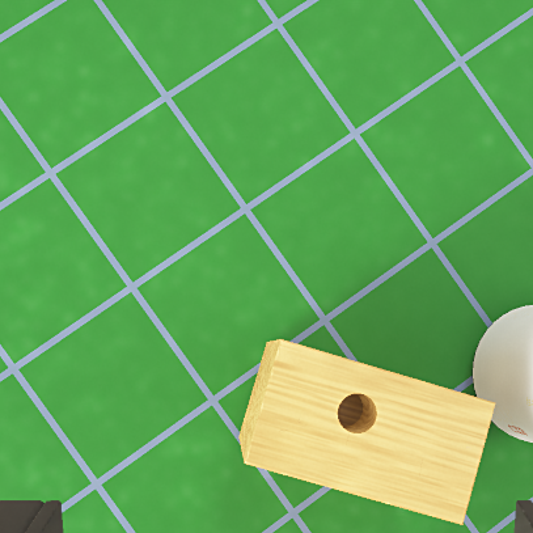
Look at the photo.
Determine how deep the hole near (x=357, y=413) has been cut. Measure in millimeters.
22
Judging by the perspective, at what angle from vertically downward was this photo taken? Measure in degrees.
7
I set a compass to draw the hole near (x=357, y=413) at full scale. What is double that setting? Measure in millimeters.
12
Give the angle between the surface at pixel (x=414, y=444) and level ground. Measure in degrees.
0
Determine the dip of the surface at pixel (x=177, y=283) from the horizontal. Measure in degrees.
0
